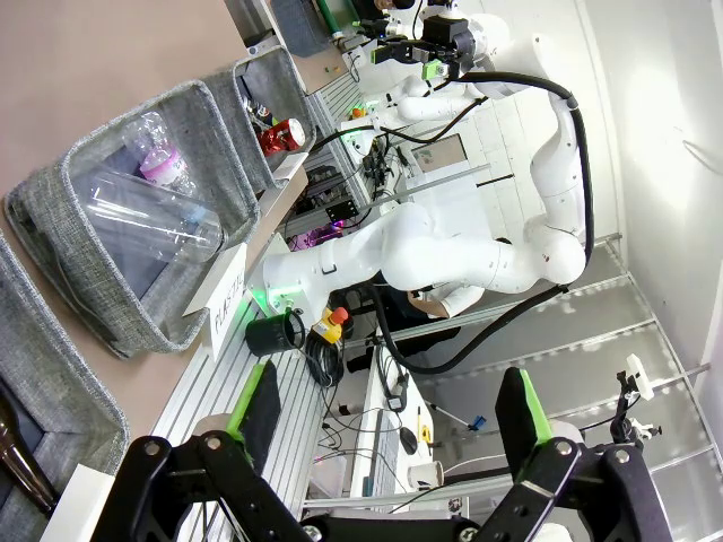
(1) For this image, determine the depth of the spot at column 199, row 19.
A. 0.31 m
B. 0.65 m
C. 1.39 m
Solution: B
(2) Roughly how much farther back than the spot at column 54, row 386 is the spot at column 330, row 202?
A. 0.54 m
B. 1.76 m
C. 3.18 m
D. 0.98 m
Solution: B
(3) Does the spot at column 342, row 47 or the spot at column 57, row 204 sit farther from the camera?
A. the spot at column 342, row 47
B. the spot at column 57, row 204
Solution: A
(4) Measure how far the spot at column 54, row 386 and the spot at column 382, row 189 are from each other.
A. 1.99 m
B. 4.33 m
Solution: A
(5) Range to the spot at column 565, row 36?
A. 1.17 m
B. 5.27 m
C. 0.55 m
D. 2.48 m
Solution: D
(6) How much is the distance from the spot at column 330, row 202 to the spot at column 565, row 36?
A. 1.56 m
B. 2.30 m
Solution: B
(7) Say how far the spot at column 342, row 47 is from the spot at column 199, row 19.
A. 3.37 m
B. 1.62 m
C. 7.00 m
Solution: B
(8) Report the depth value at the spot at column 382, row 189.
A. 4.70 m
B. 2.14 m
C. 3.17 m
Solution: B
